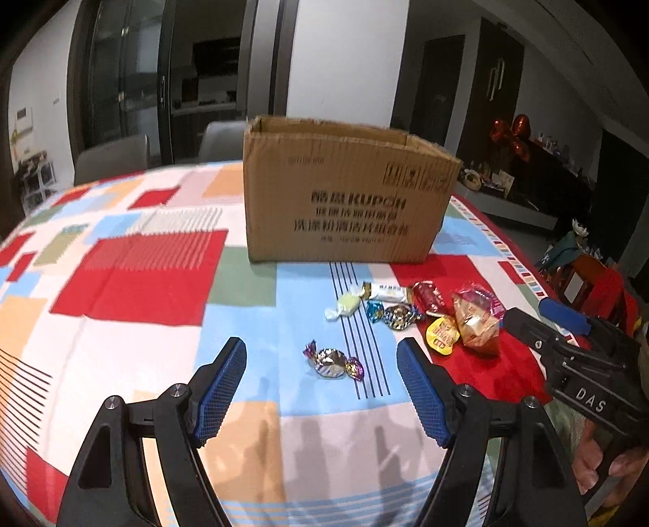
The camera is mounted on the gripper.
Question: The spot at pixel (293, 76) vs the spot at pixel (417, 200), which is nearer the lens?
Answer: the spot at pixel (417, 200)

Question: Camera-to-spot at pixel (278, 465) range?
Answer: around 13.3 centimetres

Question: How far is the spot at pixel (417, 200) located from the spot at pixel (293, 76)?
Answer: around 122.5 centimetres

